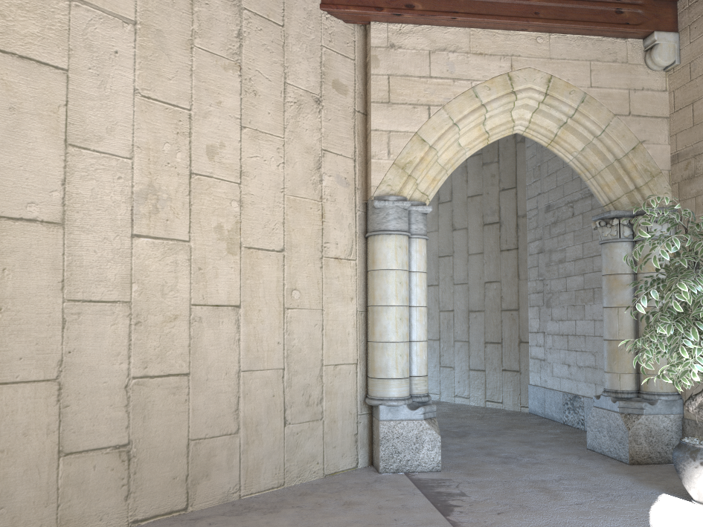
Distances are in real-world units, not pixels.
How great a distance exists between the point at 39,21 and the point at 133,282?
1.19 metres

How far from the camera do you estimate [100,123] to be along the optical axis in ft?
9.96

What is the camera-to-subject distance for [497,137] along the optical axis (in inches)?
185

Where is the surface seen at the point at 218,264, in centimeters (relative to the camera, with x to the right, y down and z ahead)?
(-70, 1, 349)

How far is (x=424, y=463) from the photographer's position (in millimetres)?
4126

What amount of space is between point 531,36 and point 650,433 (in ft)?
9.22

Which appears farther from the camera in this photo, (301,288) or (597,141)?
(597,141)

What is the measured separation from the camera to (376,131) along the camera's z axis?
171 inches

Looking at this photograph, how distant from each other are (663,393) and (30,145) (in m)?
4.04

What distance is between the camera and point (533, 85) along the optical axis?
14.9 ft

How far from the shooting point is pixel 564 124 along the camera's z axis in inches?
183

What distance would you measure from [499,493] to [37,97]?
9.89 feet

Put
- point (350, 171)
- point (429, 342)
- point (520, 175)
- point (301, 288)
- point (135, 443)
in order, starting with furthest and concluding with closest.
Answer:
point (429, 342)
point (520, 175)
point (350, 171)
point (301, 288)
point (135, 443)

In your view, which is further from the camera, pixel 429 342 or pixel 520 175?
pixel 429 342

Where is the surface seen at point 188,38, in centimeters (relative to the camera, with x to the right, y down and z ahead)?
(-84, -116, 344)

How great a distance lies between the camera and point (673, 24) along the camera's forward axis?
15.0 feet

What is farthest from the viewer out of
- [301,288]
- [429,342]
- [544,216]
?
[429,342]

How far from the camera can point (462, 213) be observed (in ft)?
25.9

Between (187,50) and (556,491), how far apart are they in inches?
122

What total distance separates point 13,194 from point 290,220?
1.58 meters

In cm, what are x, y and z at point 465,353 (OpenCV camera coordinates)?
(134, 106, 772)

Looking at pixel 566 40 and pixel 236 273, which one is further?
pixel 566 40

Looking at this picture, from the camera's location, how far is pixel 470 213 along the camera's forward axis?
7787 mm
